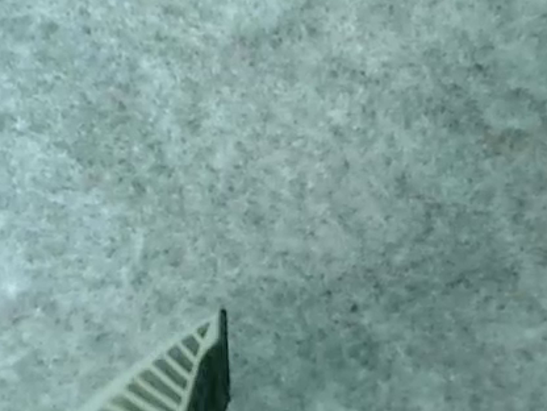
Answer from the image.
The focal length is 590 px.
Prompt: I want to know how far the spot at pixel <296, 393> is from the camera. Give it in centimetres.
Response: 13.8 centimetres

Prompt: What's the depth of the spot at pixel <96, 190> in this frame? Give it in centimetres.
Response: 12.9 centimetres

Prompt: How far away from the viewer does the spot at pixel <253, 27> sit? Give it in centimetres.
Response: 13.0 centimetres

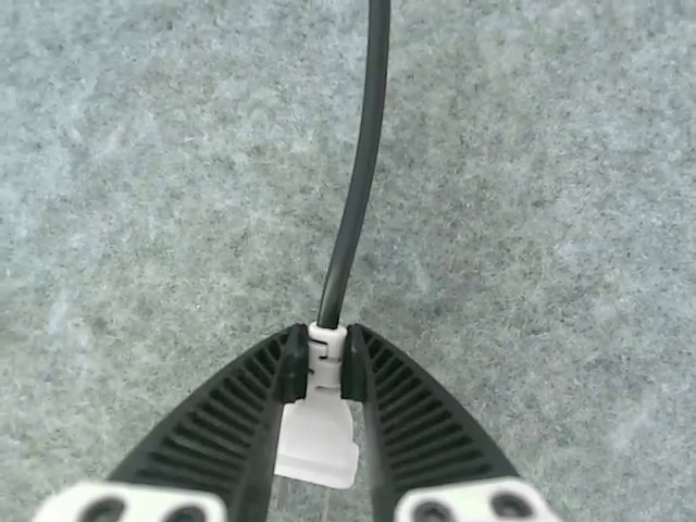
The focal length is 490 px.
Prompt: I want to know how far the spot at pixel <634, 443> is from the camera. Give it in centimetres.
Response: 17.3 centimetres

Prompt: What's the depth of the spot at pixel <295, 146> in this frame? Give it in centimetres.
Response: 18.1 centimetres

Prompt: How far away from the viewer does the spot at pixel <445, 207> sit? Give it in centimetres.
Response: 18.2 centimetres

